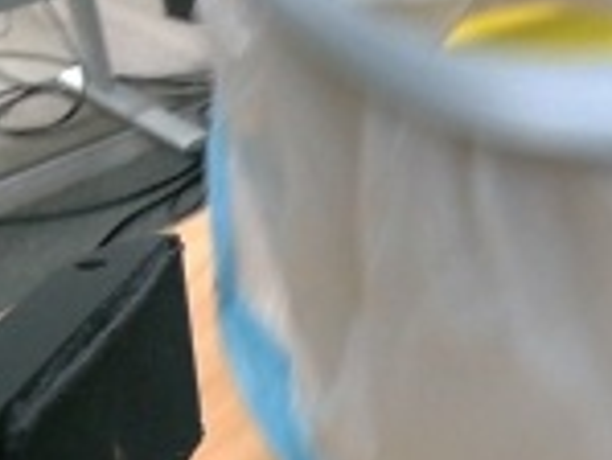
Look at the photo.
Q1. How far from the camera would you say the surface at (437,6) is? I need it in centimetres.
A1. 32.1

Q2. Distance of the surface at (396,55) from the lens? I need it in centimetres.
A2. 20.0

Q3. Which of the surface at (248,47) and the surface at (104,158) is at the greater distance from the camera?
A3. surface at (104,158)

